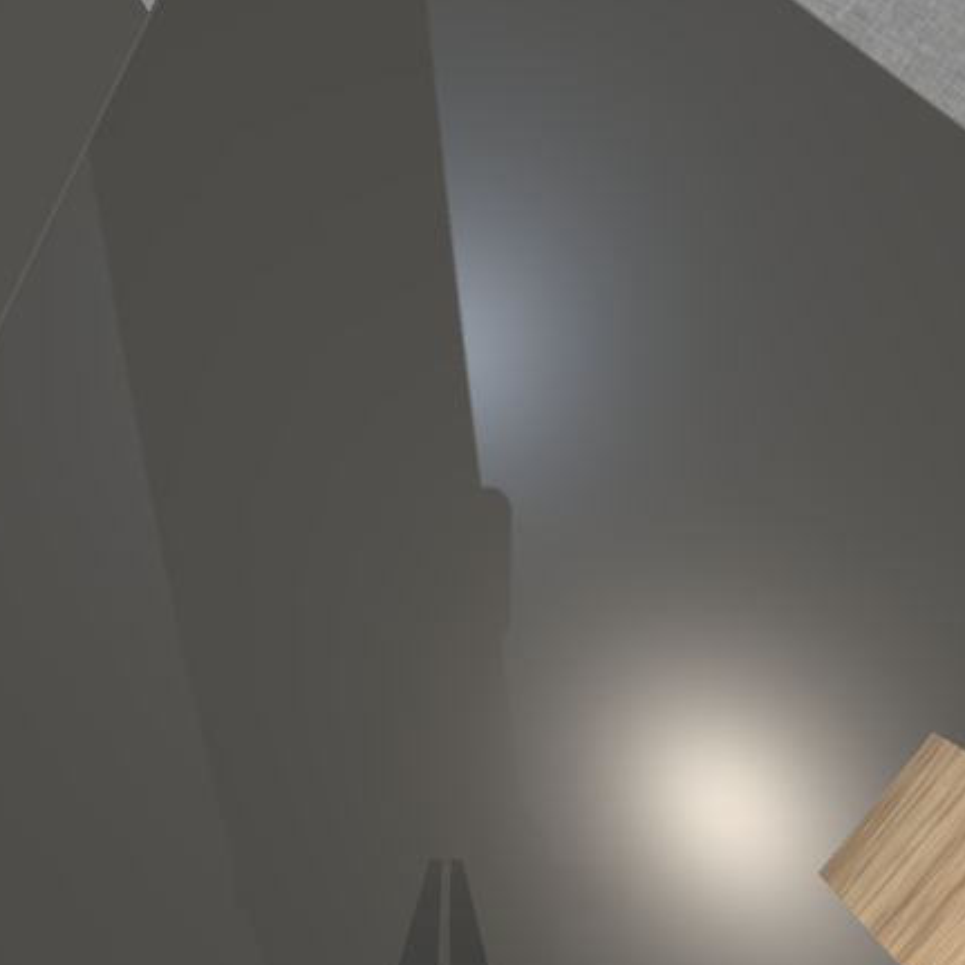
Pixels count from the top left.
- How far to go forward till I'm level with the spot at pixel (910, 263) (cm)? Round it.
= 5
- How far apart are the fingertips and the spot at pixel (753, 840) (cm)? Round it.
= 11
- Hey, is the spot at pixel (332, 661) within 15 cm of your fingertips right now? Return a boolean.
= True
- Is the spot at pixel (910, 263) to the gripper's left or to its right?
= right
